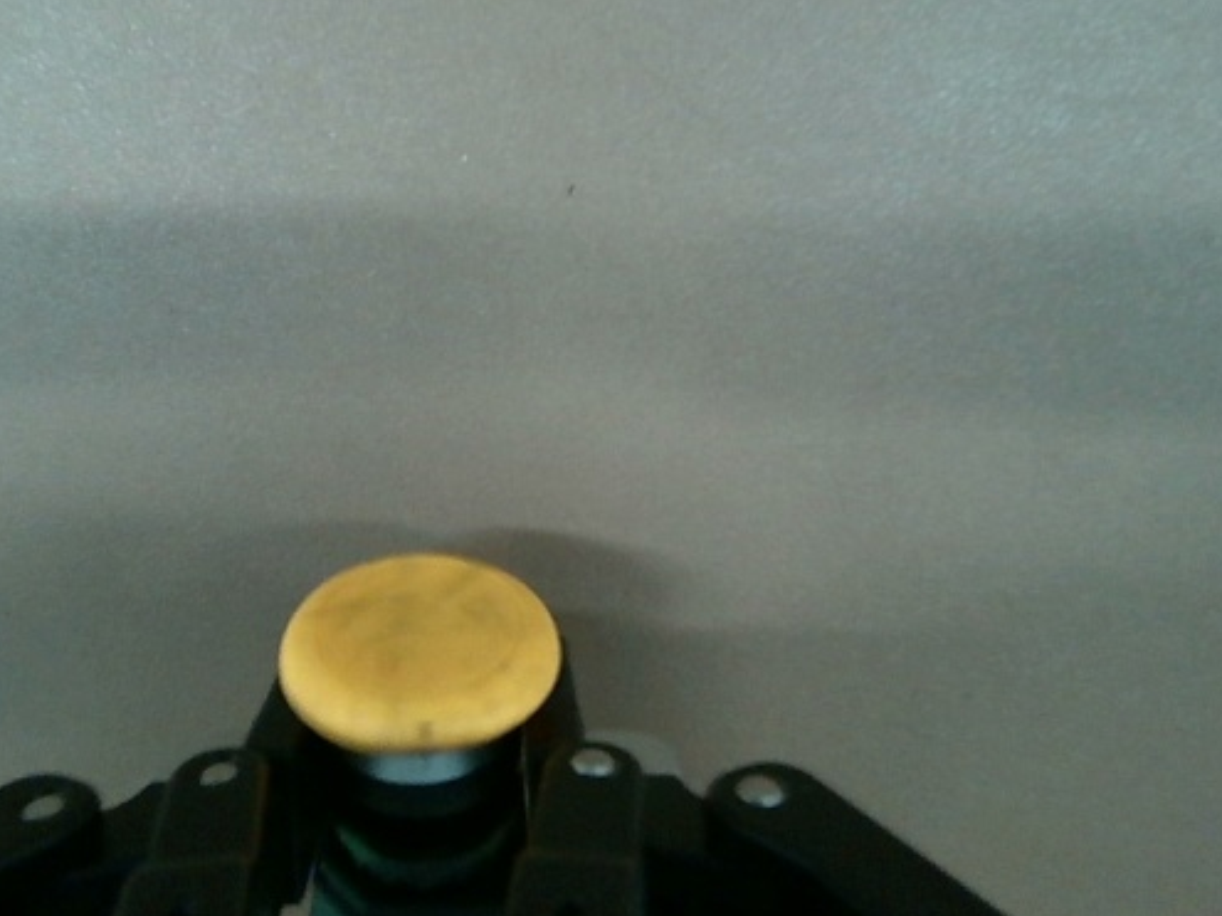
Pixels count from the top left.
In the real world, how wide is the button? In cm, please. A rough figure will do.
4

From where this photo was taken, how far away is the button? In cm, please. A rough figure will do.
13

